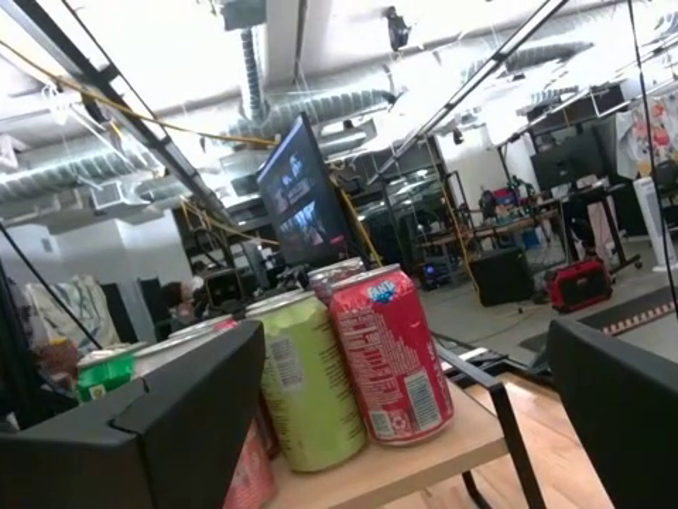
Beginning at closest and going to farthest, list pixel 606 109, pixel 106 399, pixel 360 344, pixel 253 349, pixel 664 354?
pixel 106 399 → pixel 253 349 → pixel 360 344 → pixel 664 354 → pixel 606 109

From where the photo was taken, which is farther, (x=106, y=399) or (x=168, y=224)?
(x=168, y=224)

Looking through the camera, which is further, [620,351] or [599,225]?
[599,225]

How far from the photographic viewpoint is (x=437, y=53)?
4.594 metres

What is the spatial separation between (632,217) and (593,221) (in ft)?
2.036

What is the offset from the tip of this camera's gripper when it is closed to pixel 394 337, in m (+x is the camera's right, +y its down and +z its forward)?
(0.021, 0.038, 0.205)

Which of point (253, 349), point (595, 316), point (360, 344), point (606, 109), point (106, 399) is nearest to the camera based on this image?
point (106, 399)

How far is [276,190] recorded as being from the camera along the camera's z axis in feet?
4.820

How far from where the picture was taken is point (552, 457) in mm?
494

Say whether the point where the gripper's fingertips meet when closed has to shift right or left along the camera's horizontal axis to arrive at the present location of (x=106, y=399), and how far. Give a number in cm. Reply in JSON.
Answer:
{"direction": "left", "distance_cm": 5.2}

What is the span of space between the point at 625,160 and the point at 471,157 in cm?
152.6

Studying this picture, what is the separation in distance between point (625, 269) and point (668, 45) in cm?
219.7

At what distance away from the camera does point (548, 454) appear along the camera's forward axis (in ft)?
1.652

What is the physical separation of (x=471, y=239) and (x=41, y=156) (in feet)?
13.679

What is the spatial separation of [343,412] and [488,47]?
502.9 centimetres

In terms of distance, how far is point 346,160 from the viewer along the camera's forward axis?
4.965 m

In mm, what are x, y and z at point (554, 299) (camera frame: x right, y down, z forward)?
(1781, 367, 3647)

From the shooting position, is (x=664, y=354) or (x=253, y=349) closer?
(x=253, y=349)

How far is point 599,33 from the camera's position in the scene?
15.033 ft

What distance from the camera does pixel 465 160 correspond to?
5.018m

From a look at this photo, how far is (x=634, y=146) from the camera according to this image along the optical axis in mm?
3983

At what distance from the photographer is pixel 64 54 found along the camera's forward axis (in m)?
2.404

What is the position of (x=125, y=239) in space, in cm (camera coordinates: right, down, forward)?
(-222.9, -15.4, 492.0)

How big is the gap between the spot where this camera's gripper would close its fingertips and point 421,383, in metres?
0.224

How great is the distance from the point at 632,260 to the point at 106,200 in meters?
5.033

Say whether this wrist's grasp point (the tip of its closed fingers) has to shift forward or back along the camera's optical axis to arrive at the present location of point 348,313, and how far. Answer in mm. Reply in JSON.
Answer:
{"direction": "forward", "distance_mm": 214}

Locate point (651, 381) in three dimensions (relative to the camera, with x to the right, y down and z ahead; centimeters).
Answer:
(5.0, 2.0, 6.9)
